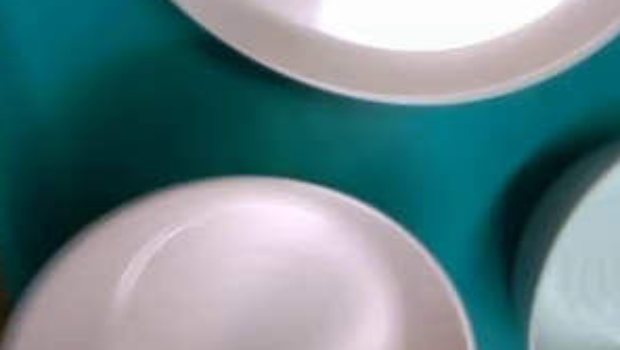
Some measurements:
What distance is the spot at x=296, y=47 from the camera at?
[1] 19.3 cm [2] 12.6 cm [3] 29.8 cm [4] 8.2 cm
[1]

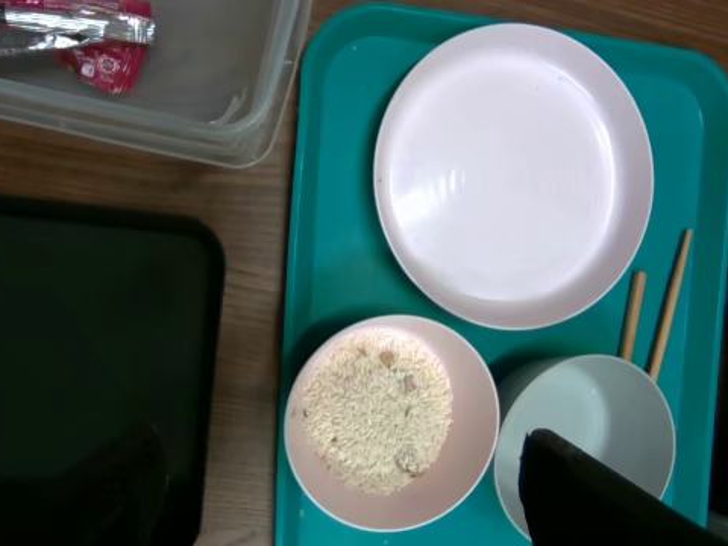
What distance is the spot at x=176, y=93 from the camera at?
[1] 54.9 cm [2] 14.1 cm [3] 27.8 cm [4] 7.1 cm
[3]

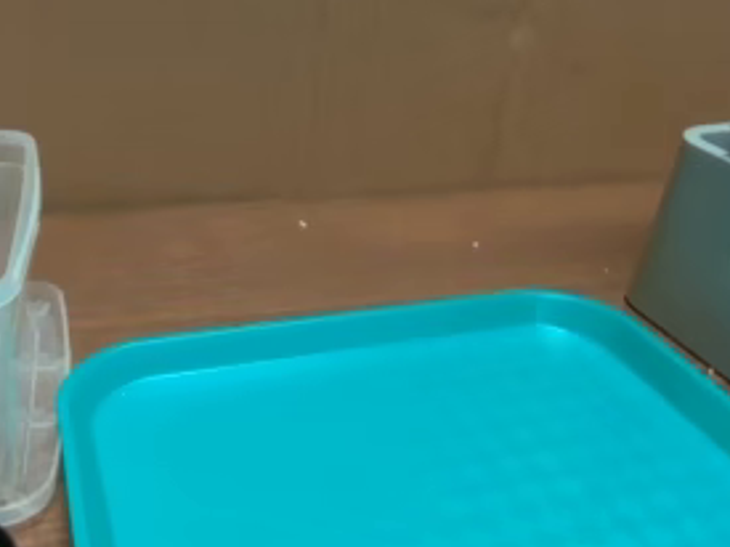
What distance is the spot at x=341, y=51 from the camera at?
[1] 14.4 cm [2] 29.2 cm [3] 59.3 cm
[3]

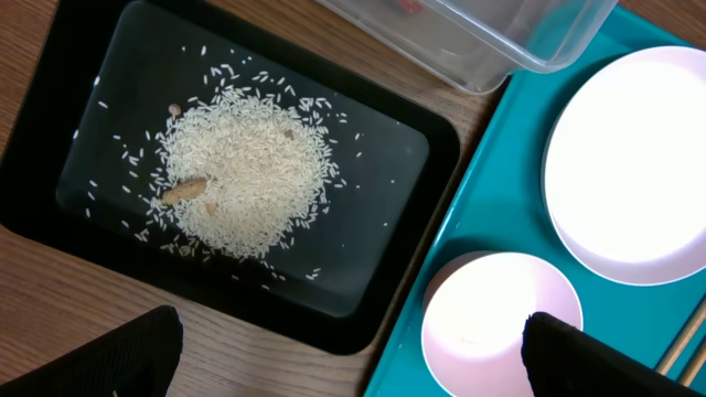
What distance is the spot at x=456, y=122 from the camera at?
[1] 28.6 cm [2] 7.3 cm [3] 14.5 cm [4] 3.7 cm
[1]

